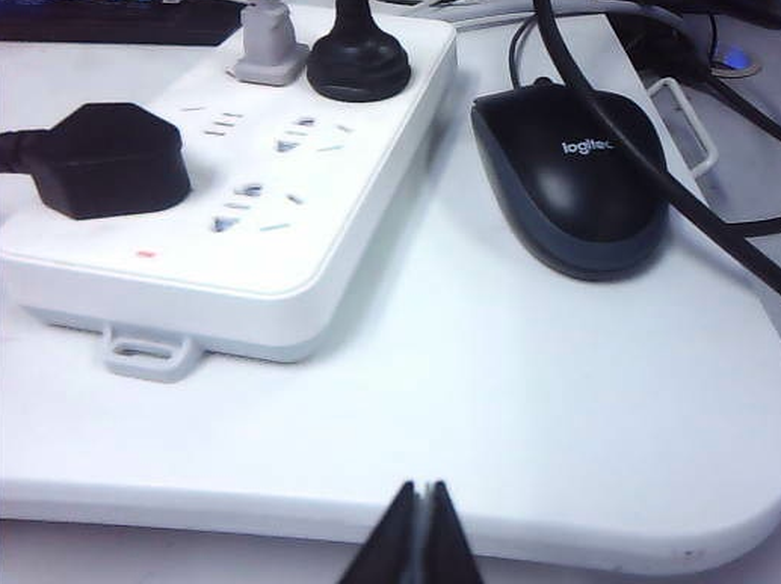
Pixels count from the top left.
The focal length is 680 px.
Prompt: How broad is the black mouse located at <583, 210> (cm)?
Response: 4.2 cm

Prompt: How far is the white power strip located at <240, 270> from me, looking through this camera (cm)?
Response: 17.2 cm

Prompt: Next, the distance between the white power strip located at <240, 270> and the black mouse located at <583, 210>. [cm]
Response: 10.0 cm

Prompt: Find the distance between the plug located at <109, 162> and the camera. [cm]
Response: 17.6 cm

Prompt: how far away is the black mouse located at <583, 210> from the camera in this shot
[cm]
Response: 21.1 cm

